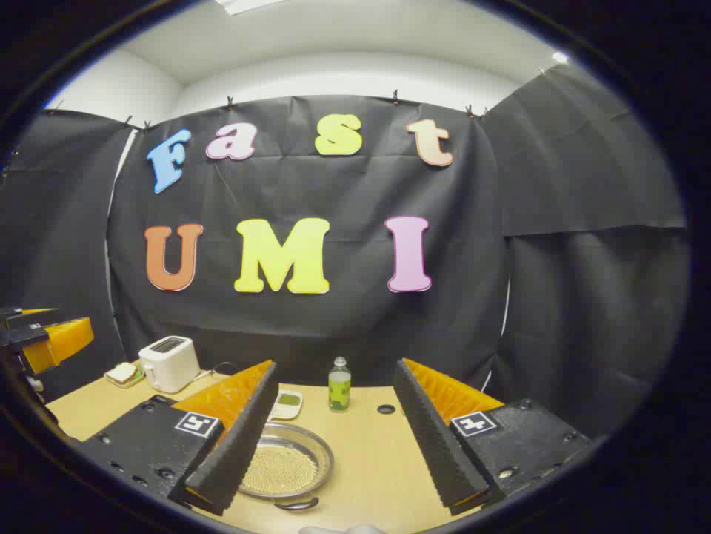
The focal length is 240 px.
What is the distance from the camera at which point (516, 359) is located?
0.753 m

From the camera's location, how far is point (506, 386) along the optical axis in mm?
755

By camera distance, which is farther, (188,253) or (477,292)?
(477,292)

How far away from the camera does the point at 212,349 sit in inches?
29.88

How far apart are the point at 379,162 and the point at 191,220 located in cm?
80.7

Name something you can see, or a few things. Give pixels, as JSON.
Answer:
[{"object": "pot", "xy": [284, 464]}]

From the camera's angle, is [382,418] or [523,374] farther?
[523,374]

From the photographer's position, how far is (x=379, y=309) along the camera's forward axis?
2.801 ft

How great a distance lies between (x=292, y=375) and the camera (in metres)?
0.808

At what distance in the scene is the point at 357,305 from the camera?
84.8 cm

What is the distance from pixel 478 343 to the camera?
0.878m

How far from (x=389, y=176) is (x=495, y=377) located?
1.109m

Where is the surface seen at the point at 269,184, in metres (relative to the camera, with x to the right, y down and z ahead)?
(-0.337, -0.381, 0.853)

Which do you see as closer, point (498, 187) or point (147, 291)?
point (147, 291)

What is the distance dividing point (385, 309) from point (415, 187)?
0.567 m

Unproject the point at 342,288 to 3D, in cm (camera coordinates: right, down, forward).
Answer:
(-4.6, 9.0, 84.8)

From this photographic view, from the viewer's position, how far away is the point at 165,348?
0.533 metres

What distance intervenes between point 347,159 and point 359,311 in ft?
2.241
